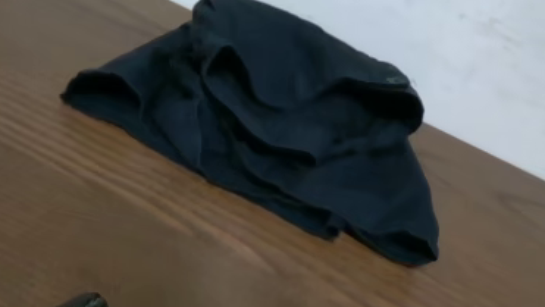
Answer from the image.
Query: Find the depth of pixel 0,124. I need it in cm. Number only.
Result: 35.5
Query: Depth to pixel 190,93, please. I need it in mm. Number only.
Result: 393
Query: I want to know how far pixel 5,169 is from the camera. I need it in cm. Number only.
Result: 32.4
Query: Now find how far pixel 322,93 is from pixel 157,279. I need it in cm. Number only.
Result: 23.0
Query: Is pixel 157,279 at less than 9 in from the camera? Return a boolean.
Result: False
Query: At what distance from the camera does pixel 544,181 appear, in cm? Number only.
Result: 59.3
